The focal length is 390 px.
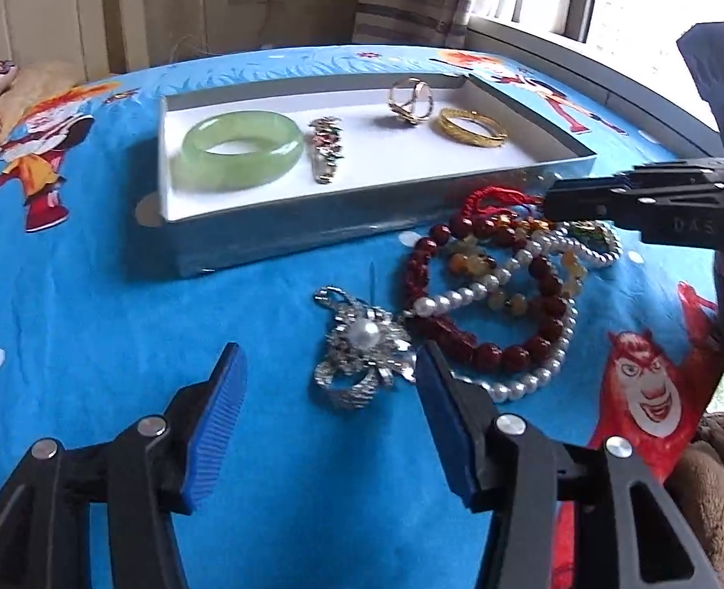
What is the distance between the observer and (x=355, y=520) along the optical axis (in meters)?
0.11

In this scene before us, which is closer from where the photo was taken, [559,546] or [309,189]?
[559,546]

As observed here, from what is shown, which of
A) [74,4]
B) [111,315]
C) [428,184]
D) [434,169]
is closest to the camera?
[111,315]

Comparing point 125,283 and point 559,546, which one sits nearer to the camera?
point 559,546

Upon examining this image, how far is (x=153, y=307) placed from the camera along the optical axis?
14.9cm

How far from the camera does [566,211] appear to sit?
0.19 meters

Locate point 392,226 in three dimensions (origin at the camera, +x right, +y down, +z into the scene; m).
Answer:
(0.016, -0.035, 0.196)

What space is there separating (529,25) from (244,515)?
1146 mm

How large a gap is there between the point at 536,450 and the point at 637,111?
63.4 cm

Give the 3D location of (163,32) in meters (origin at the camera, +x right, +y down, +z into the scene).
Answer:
(-0.574, -0.759, 0.826)

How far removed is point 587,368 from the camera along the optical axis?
152 millimetres

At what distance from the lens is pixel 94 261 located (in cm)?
16.1

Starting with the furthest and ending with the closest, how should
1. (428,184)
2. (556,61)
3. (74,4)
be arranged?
1. (74,4)
2. (556,61)
3. (428,184)

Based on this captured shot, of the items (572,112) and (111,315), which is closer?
(111,315)

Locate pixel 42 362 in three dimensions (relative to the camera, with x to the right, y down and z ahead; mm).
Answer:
(-133, 33, 120)

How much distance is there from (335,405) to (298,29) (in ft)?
4.13

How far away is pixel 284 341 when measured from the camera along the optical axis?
0.15 m

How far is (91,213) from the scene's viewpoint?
7.26 inches

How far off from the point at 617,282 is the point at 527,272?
0.228 feet

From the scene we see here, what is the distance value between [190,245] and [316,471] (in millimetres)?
101

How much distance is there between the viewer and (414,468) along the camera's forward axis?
0.12 metres

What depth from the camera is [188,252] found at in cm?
15.0

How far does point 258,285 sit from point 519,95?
16.92 inches
